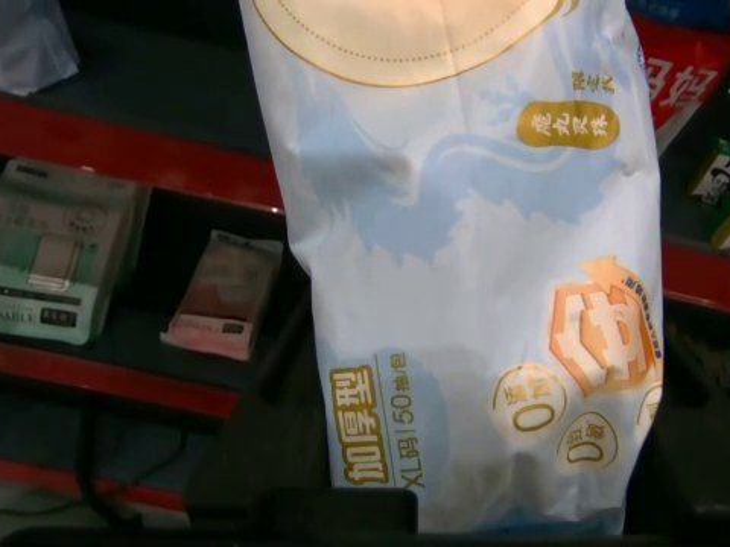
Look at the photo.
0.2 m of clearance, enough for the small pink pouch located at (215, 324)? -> Yes
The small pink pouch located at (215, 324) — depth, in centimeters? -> 73.1 cm
